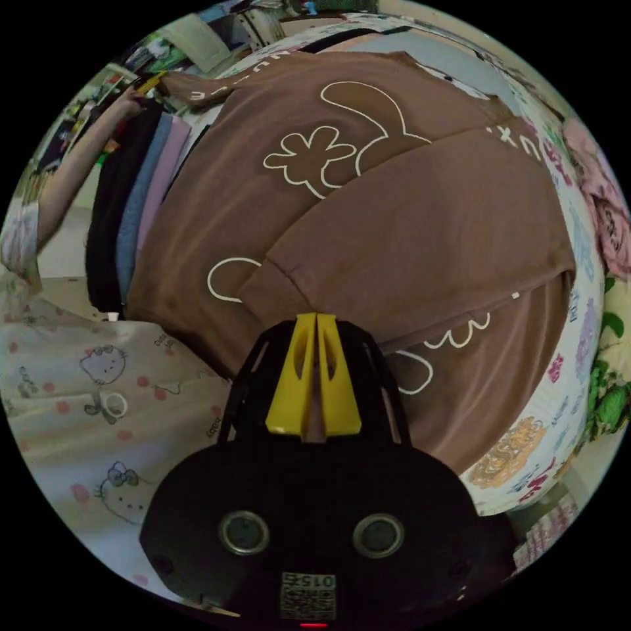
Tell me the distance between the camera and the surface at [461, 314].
16.3 centimetres or so.

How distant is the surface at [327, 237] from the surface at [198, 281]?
roughly 17.5 centimetres

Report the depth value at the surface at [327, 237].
Looks like 17.3 centimetres.

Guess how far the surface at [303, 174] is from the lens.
17.6 centimetres, roughly.

